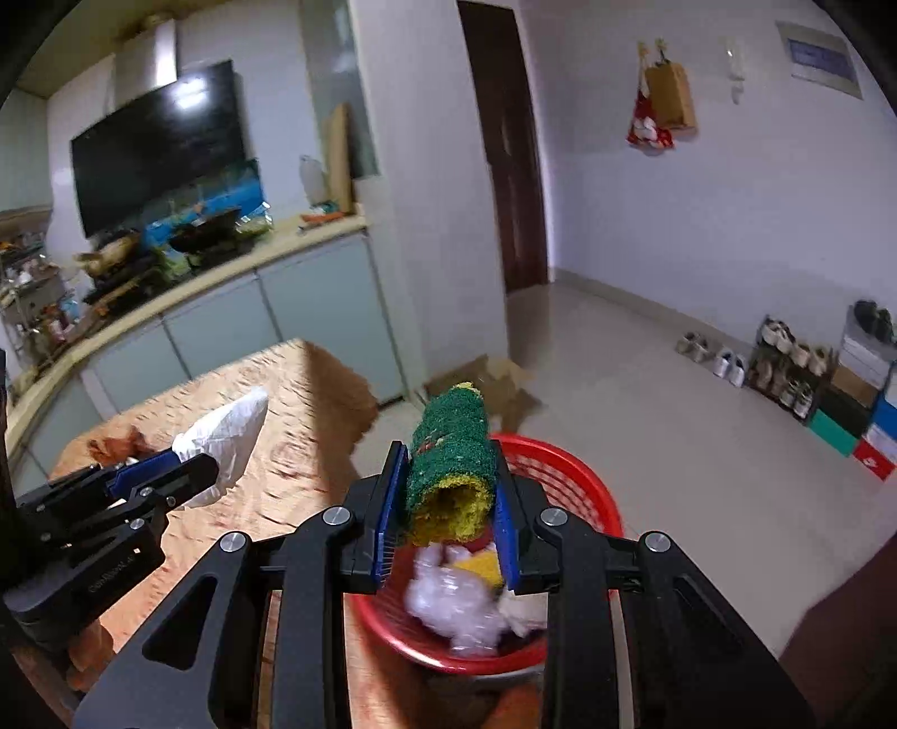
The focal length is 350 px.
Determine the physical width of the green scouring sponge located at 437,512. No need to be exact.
3 centimetres
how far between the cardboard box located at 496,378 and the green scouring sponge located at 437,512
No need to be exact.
99 centimetres
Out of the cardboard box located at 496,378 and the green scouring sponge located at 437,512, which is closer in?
the green scouring sponge
